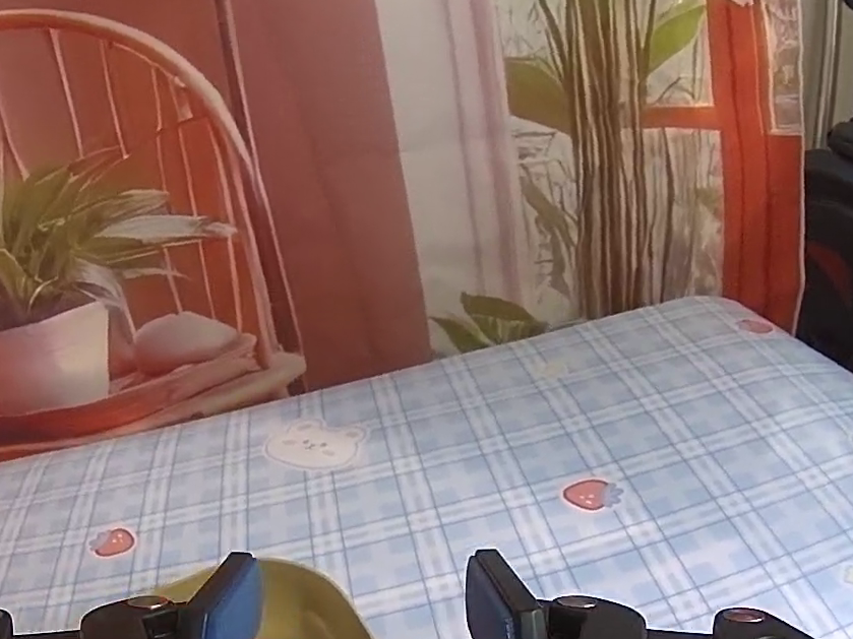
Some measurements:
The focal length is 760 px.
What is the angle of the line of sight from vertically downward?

64°

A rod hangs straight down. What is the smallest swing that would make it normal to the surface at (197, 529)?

0°

